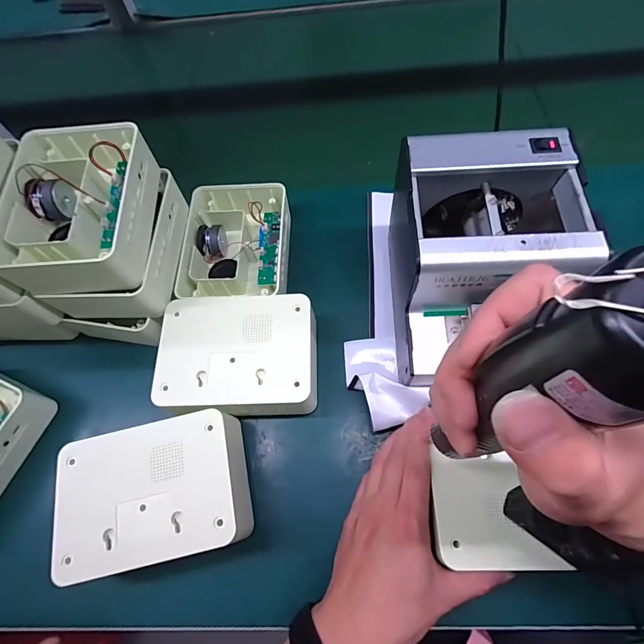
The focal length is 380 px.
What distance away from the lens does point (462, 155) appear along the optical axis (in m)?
0.29

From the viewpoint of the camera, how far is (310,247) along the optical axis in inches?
17.48

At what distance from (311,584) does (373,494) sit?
87 mm

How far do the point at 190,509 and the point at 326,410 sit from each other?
14.3 cm

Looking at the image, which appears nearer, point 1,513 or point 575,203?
point 575,203

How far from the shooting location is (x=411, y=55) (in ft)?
2.14

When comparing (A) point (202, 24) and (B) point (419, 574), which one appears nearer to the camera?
(B) point (419, 574)

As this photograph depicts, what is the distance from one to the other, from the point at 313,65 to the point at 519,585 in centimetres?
77.5

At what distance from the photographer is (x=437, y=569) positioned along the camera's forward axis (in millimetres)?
268

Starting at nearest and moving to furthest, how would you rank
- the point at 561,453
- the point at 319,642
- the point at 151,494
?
1. the point at 561,453
2. the point at 319,642
3. the point at 151,494

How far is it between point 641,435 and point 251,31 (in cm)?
77.2

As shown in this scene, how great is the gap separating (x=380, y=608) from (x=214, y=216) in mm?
391

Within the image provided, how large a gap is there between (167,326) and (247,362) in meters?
0.09

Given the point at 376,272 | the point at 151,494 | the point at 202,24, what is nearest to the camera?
the point at 151,494

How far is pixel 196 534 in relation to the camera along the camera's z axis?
280mm

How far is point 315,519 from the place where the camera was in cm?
32.8

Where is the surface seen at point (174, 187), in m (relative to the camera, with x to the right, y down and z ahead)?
(-0.148, -0.134, 0.378)

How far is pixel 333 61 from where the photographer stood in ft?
2.19

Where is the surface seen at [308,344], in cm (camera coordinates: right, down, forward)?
(-1.2, 2.0, 33.6)

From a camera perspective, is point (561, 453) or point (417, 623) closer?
point (561, 453)

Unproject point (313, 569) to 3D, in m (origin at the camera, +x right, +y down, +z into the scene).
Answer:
(-0.007, 0.200, 0.305)

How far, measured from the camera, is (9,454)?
0.35 metres

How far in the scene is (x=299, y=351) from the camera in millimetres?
333
